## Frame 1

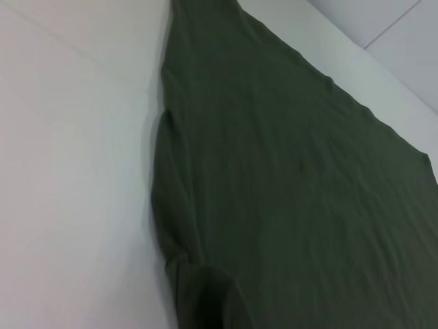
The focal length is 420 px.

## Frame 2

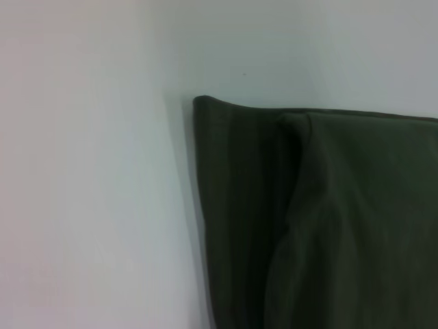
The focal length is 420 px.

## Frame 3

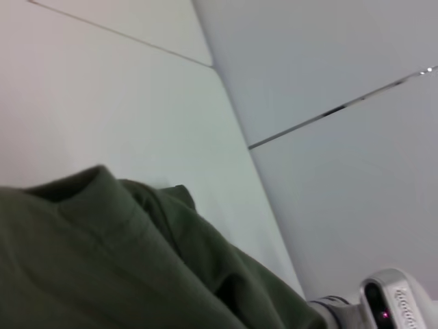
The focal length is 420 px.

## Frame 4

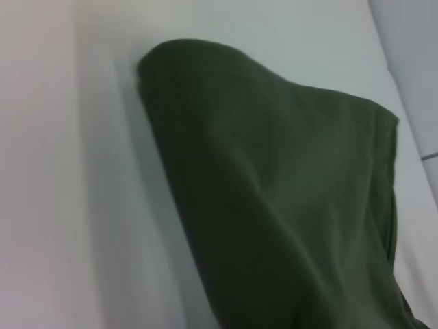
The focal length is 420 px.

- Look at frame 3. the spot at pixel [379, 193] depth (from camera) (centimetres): 76.1
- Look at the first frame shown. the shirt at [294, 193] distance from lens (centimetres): 35.9
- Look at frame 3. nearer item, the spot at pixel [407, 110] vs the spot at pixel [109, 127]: spot at pixel [109, 127]
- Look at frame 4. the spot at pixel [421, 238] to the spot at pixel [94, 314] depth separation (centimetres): 43.1
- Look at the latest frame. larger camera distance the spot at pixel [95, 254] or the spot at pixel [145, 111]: spot at pixel [145, 111]
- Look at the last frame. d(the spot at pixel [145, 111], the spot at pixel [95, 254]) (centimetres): 8.2
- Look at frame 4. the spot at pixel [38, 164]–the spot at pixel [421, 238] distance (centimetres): 56.6
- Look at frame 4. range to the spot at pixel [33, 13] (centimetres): 18.1
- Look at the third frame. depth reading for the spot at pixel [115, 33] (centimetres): 57.2
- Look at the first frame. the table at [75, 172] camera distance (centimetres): 22.4
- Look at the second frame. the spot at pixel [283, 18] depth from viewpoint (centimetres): 28.0
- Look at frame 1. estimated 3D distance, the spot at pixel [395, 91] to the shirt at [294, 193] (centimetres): 64.1
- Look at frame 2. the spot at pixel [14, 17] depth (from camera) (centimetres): 19.4
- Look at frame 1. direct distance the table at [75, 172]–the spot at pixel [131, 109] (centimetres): 7.7
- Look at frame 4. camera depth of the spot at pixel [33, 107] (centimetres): 16.5
